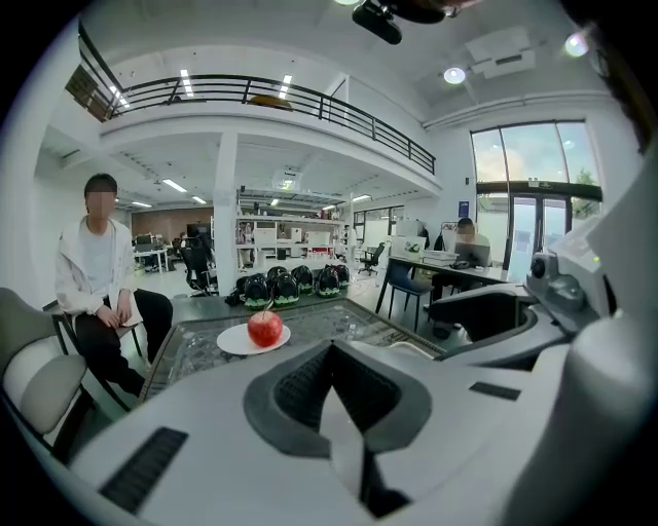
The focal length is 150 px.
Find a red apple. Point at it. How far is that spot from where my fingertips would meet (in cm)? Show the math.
Where the fingertips would meet: at (339, 335), depth ≈ 11.0 cm
Red apple: at (265, 327), depth ≈ 29.7 cm
Ahead = object depth - fingertip depth = 29.7 - 11.0 = 18.7 cm
Right of the fingertips ≈ -14.1 cm
Down from the fingertips ≈ 7.8 cm
Total distance = √(ahead² + right² + down²) = √(18.7² + (-14.1)² + 7.8²) = 24.7 cm
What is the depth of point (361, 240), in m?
6.98
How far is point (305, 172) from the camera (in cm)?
329.4
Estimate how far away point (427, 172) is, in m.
3.30
